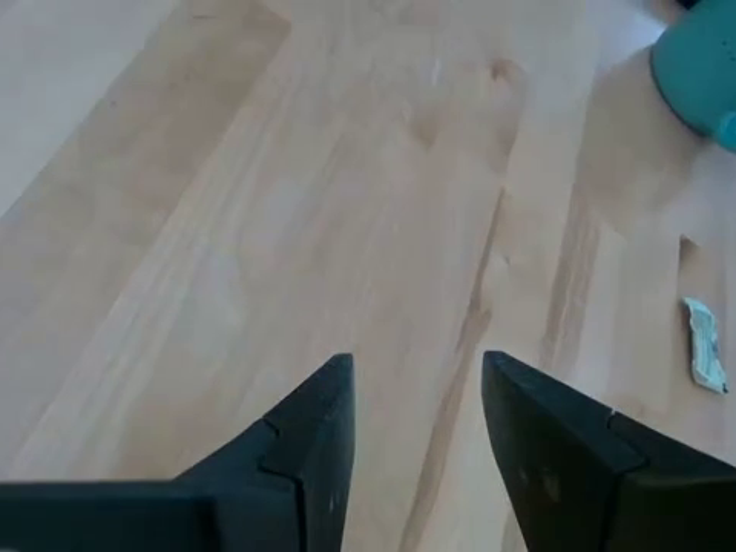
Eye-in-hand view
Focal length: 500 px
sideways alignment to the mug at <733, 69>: 23.8 centimeters right
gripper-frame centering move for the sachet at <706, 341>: 19.7 centimeters right and 8.3 centimeters down
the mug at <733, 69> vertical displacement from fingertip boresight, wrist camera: 7.7 centimeters up
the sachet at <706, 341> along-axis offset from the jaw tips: 17.7 centimeters
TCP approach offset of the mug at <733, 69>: 26.9 centimeters
